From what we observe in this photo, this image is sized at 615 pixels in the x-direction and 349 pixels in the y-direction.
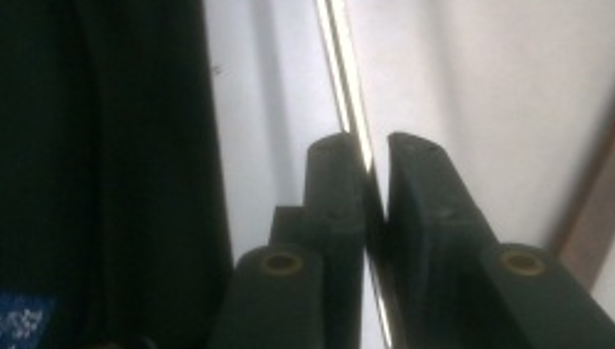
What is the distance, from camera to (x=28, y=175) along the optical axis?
0.698 ft

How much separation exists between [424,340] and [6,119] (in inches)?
7.53

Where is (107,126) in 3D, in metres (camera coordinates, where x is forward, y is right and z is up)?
(0.217, -0.081, 0.020)

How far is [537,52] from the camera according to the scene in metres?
0.171

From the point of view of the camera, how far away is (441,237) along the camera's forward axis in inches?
2.86

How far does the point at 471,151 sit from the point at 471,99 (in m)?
0.017

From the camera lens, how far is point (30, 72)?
211 millimetres

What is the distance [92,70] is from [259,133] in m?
0.087

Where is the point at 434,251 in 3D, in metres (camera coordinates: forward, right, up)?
(0.073, 0.017, -0.011)

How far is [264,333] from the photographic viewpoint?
5.6 centimetres

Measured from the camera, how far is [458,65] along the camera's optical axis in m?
0.173

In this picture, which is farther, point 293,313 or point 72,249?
point 72,249

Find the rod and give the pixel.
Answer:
(333, 6)

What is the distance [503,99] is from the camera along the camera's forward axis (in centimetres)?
17.2

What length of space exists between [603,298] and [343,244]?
0.135m

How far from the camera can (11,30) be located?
20.8cm

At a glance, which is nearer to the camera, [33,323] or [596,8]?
[596,8]

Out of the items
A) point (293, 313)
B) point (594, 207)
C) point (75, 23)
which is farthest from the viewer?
point (75, 23)
